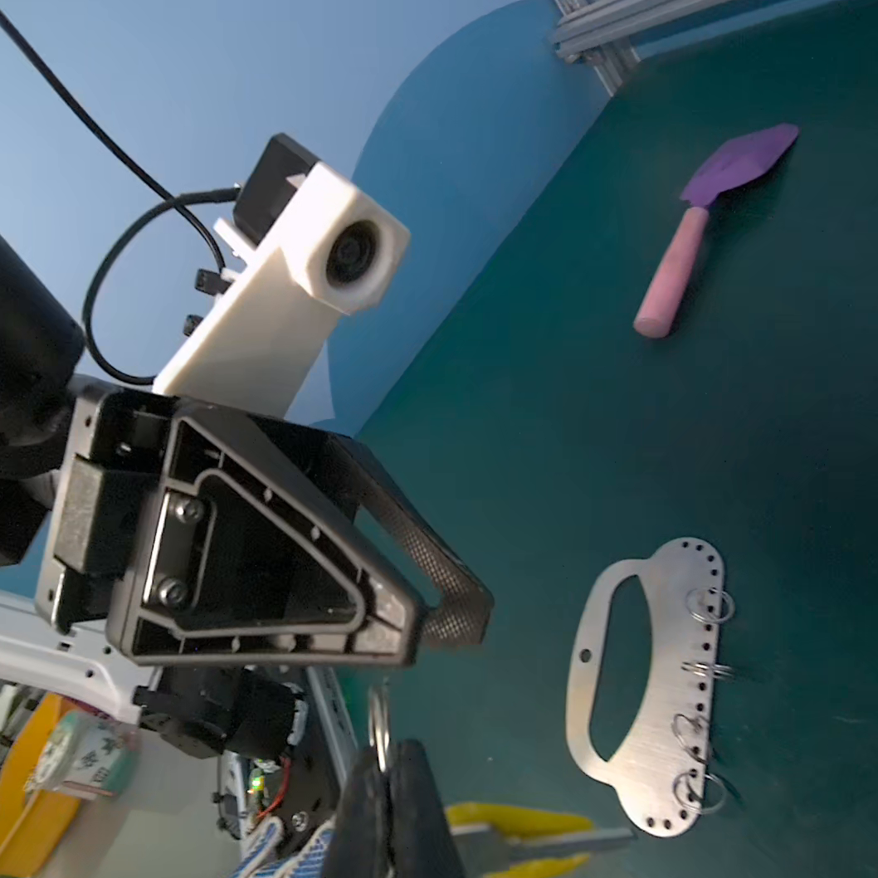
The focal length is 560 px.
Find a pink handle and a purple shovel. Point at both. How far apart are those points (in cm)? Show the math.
Pink handle: pixel (656, 317), depth ≈ 42.2 cm
Purple shovel: pixel (750, 154), depth ≈ 44.9 cm
Gap in the image plane ≈ 15.7 cm
Depth gap = 44.9 − 42.2 = 2.7 cm
Distance = √(gap in the image plane² + depth gap²) = √(15.7² + 2.7²) = 15.9 cm
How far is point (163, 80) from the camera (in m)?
0.579
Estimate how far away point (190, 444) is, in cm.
14.8
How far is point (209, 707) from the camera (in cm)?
43.9
